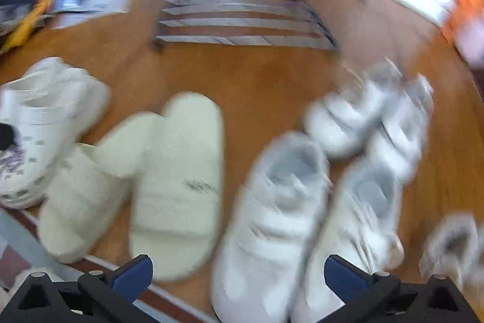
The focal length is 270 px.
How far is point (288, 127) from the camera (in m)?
0.461
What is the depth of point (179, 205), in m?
0.298
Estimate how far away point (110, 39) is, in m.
0.543
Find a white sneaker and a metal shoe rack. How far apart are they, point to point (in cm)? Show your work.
White sneaker: pixel (281, 200), depth ≈ 28.6 cm
Metal shoe rack: pixel (301, 22), depth ≈ 64.5 cm
Gap in the image plane ≈ 51.3 cm
Depth gap = 64.5 - 28.6 = 35.9 cm
Total distance = sqrt(gap in the image plane^2 + depth gap^2) = sqrt(51.3^2 + 35.9^2) = 62.6 cm
